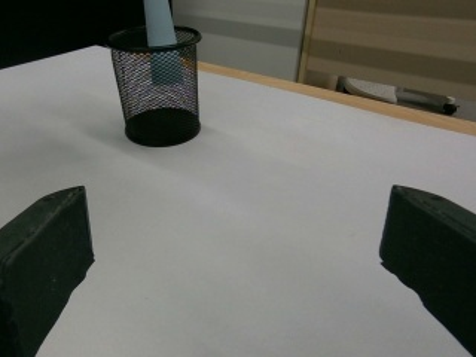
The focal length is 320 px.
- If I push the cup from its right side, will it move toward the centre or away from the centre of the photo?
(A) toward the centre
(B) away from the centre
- B
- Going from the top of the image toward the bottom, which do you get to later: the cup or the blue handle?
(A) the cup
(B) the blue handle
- A
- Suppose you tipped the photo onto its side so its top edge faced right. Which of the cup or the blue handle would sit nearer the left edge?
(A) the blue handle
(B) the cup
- B
